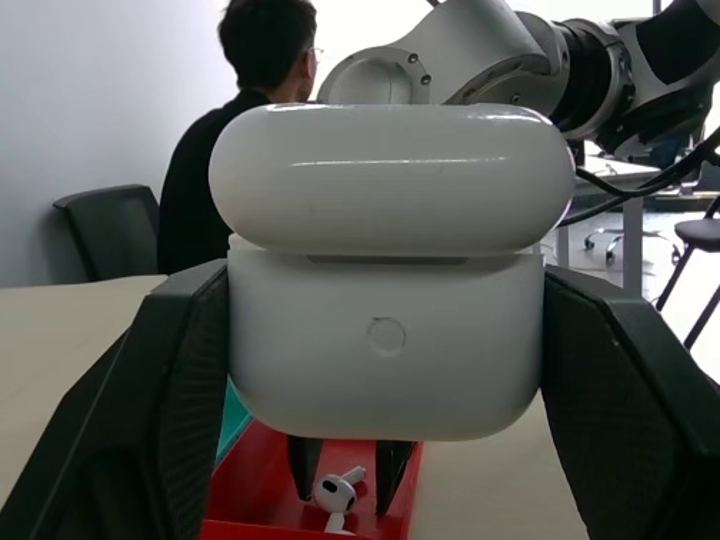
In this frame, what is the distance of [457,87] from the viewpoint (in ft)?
0.799

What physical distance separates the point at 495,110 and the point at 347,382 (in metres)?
0.046

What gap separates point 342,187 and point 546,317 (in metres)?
0.040

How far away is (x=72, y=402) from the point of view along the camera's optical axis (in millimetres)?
64

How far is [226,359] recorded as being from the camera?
0.090 metres

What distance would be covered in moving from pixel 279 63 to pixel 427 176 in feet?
3.334

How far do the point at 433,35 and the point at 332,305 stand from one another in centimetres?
19.9

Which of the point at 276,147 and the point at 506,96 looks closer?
the point at 276,147

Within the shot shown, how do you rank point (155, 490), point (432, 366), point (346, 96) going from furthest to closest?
point (346, 96)
point (432, 366)
point (155, 490)

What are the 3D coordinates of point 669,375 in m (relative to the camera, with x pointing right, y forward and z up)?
(0.035, 0.064, -0.012)

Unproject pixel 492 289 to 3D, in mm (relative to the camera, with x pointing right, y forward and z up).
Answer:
(20, 85, -3)

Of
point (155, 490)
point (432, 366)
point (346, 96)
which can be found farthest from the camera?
point (346, 96)

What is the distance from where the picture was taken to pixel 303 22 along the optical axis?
1.015 metres

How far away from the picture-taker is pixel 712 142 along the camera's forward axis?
1.124ft

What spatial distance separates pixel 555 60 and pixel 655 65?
0.305ft

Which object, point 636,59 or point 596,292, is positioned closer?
point 596,292

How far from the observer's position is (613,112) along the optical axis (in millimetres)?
335

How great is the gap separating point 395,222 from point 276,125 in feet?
0.074

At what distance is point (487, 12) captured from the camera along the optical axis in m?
0.247

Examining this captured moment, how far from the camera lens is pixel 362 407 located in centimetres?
8.7

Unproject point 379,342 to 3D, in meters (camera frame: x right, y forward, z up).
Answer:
(0.003, 0.086, -0.011)

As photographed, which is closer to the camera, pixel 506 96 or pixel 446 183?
pixel 446 183

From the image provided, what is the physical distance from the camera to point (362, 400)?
3.43 inches
